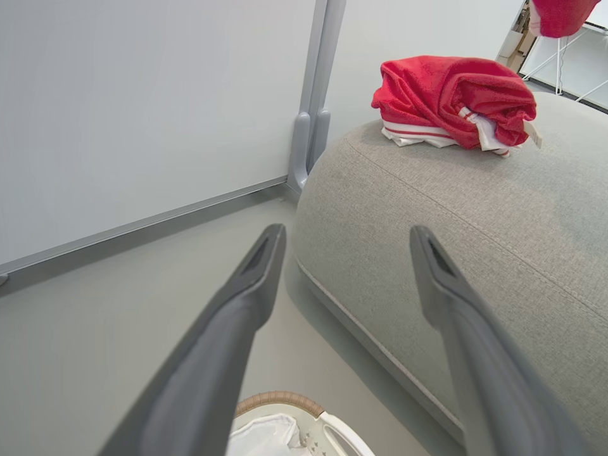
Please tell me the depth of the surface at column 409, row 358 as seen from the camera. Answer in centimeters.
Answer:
37.9 centimeters
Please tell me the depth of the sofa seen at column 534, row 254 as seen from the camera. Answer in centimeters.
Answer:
27.4 centimeters
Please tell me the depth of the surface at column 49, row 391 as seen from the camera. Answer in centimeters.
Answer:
43.3 centimeters
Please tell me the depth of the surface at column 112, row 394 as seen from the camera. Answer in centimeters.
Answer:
44.2 centimeters
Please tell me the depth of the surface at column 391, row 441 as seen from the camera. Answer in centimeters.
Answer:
43.8 centimeters
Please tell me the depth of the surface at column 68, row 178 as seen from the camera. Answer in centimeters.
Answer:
46.8 centimeters
